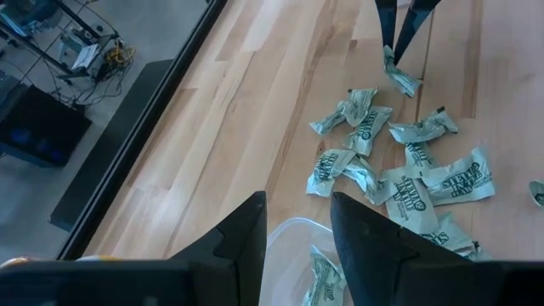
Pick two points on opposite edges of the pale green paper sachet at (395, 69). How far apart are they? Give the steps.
Physical size ≈ 4.4 cm
Opposite edges: (384, 57), (415, 91)
Size in the image = √((415 - 384)² + (91 - 57)²) = 46 px
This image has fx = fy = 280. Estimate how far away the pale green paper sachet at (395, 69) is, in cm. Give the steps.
Distance = focal length · physical size / size in the image = 280 · 4.4 / 46 = 26.8 cm
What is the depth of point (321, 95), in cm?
31.4
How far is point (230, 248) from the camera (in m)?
0.063
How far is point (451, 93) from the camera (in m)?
0.250
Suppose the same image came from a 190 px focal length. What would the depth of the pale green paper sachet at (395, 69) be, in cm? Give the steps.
Distance = focal length · physical size / size in the image = 190 · 4.4 / 46 = 18.2 cm
